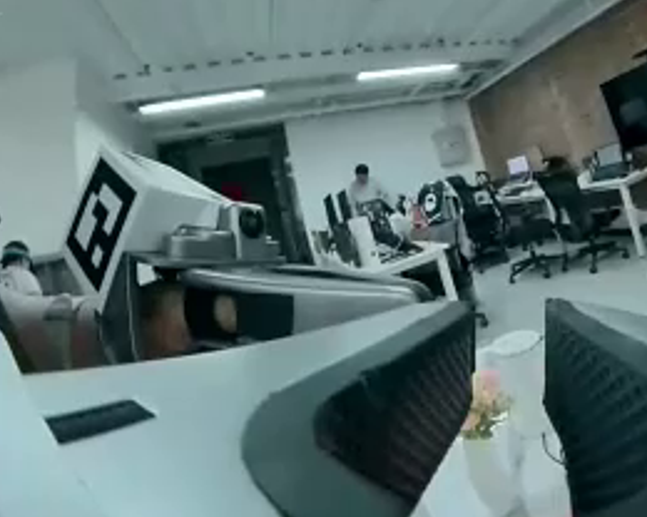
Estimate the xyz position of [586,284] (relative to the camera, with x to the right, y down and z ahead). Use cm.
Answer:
(233.1, 40.2, 304.3)

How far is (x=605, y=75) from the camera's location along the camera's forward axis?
323.9 cm

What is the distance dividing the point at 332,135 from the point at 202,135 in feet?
6.86

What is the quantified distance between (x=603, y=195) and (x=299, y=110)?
14.928ft

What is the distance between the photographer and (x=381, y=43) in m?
4.36

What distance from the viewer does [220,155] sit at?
6.52 m

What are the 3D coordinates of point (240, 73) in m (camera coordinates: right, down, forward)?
(-1.155, -2.136, 4.573)

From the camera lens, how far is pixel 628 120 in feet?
9.07

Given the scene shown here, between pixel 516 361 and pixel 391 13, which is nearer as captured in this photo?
pixel 516 361

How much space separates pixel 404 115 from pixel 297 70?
1923 mm

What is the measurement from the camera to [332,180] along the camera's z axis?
5.90 m

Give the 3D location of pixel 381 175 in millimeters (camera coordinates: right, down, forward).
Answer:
(837, -1233, 5774)

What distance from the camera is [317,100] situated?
5.74 metres

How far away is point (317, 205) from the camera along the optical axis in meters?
5.98

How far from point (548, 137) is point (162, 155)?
6.33 meters

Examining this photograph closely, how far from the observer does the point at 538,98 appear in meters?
4.64

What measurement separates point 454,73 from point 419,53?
30.02 inches

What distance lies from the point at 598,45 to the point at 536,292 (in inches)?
123.84

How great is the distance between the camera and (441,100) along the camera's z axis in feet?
18.22
